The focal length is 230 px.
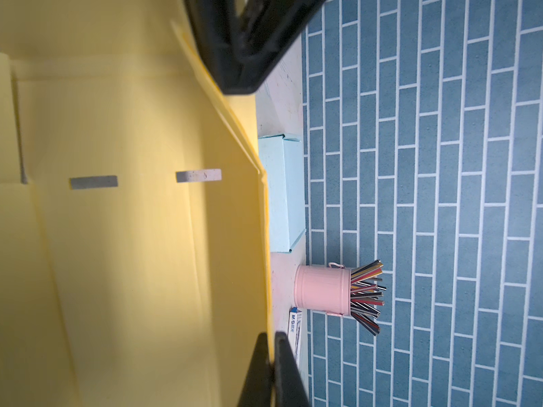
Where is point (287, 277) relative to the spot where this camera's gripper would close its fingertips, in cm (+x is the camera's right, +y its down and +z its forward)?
(3.4, 8.7, 36.4)

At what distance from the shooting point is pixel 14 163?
0.322 feet

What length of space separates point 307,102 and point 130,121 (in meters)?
0.578

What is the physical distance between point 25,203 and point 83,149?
0.109 feet

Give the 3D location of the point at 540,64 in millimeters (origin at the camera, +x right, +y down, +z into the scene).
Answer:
(513, -249, 454)

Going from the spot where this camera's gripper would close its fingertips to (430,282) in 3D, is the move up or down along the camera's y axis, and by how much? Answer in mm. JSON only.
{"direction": "down", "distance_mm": 122}

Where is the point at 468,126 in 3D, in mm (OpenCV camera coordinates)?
(416, -153, 497)

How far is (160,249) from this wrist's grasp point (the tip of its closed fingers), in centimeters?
6.6

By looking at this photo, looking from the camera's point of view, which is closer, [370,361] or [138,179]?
[138,179]

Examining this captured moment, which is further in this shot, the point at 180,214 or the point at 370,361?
the point at 370,361

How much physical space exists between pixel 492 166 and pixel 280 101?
0.458 metres

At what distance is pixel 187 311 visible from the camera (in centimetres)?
11.6

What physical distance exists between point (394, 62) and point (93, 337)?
0.674 meters

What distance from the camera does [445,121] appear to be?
511mm

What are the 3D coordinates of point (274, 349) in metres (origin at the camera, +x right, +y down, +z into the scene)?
(0.001, 0.049, 0.080)

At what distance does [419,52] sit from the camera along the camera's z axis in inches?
20.57

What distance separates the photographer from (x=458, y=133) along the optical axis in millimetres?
504

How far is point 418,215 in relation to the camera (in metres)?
0.539

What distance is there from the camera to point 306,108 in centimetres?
62.0

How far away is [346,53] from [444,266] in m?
0.527

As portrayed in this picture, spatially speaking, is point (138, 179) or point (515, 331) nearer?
point (138, 179)

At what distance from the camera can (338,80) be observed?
0.588 meters

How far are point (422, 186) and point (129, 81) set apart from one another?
1.945 ft

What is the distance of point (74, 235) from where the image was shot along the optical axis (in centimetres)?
10.7

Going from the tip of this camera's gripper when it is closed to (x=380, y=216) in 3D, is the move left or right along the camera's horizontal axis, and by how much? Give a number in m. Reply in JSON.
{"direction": "right", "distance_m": 0.270}
